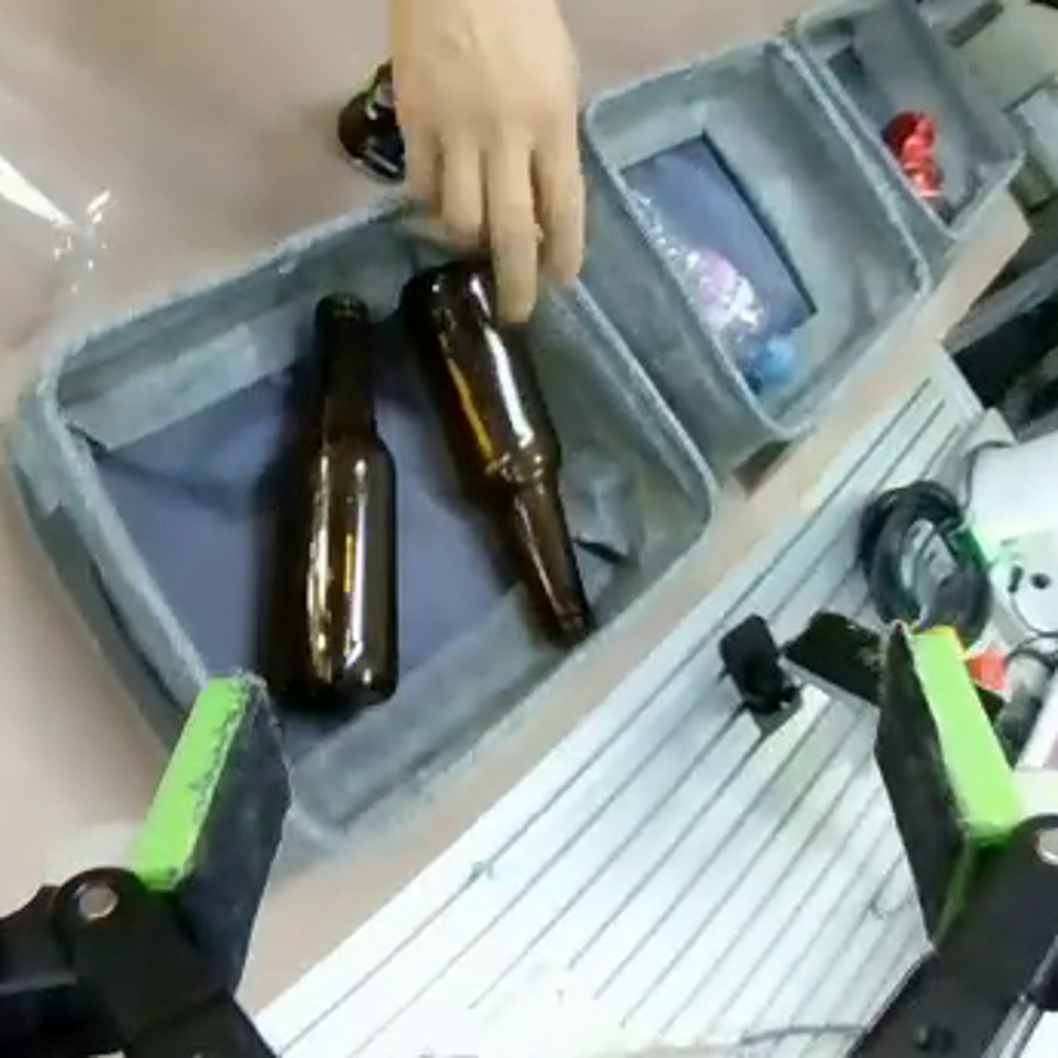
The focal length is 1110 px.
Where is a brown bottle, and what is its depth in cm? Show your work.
Pixel: (479, 369)
Opposite edges: (465, 470), (557, 436)
Apparent span = √((557 - 465)² + (470 - 436)²) = 98 px
True span ≈ 4.8 cm
Distance = focal length · true span / apparent span = 1110 · 4.8 / 98 = 54.4 cm
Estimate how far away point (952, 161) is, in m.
0.98
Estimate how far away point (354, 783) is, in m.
0.46
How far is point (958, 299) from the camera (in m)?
0.92
